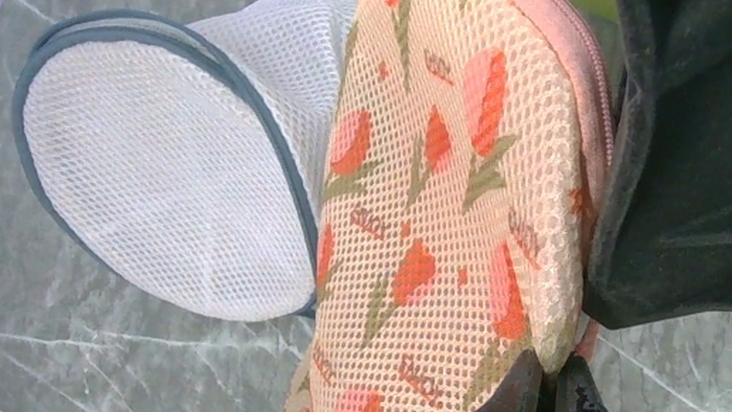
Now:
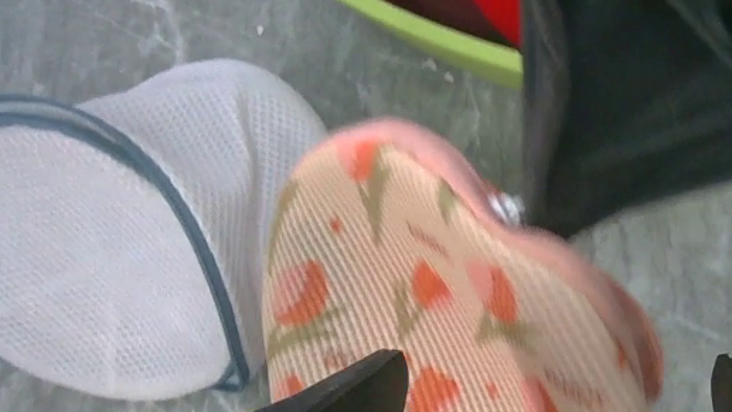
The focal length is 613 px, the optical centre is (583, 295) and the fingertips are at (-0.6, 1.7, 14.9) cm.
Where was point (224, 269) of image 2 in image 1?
[311, 193]
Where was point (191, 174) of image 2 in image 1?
[284, 96]
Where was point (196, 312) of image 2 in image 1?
[284, 237]
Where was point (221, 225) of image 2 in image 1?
[310, 149]
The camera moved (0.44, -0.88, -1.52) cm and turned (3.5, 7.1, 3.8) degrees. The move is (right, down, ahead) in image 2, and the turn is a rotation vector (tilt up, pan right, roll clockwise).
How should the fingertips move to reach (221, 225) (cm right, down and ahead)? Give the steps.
Same point in image 1: (310, 149)
Lens distortion: small, but the shift is too small to rely on once the turn is undone
Depth by eye ≈ 27.3 cm
Right of the camera ≈ -16.3 cm
Down from the camera ≈ -3.1 cm
From the fingertips = (right, down, depth) − fingertips = (-16.3, -3.1, 27.3) − (-0.6, 1.7, 14.9) = (-15.7, -4.8, 12.4) cm
If I closed now, would that point be between the fingertips? no
